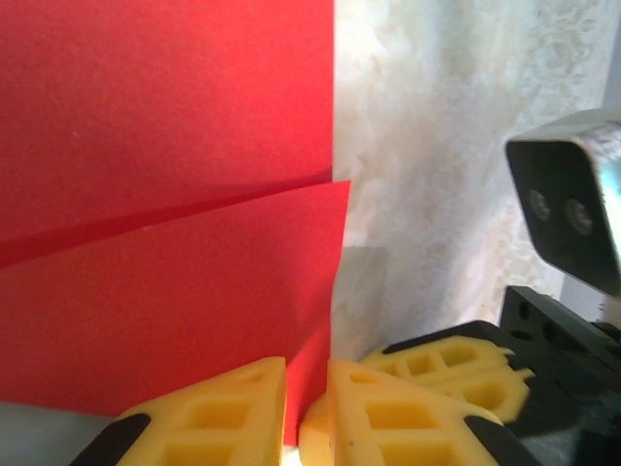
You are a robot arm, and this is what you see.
Q: Which of the point at (541, 167) and the point at (259, 34) is the camera farther from?
A: point at (541, 167)
Q: From where the camera stands, is the point at (492, 329) or the point at (491, 107) closer?
A: point at (492, 329)
Q: How much distance lies between the point at (384, 357) and the point at (556, 81), point to point (m)?
A: 0.233
Q: Estimate depth: the point at (384, 357). Answer in m.
A: 0.120
Q: What distance separates the point at (541, 167) from the point at (188, 158) (m)?
A: 0.090
Q: Depth ordering question: the point at (556, 81) in front of the point at (188, 158) relative to the camera?
A: no
Q: Estimate the distance that separates the point at (492, 329) and the point at (259, 34). Answer in m.
A: 0.103
